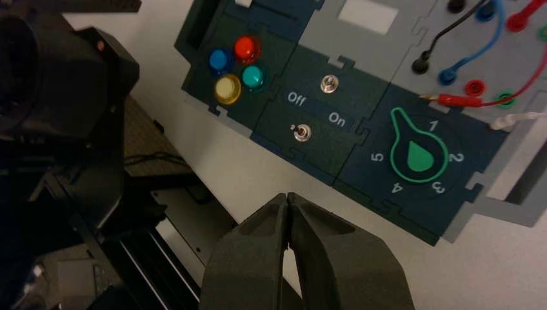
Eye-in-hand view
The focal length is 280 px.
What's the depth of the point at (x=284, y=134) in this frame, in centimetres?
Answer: 28.3 centimetres
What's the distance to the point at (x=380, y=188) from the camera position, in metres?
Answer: 0.247 metres
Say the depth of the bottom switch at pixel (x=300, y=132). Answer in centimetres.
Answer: 27.5 centimetres
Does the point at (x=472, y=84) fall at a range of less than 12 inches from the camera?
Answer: yes
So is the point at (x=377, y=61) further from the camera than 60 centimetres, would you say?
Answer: no
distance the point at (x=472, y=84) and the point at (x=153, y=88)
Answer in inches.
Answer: 17.2 inches
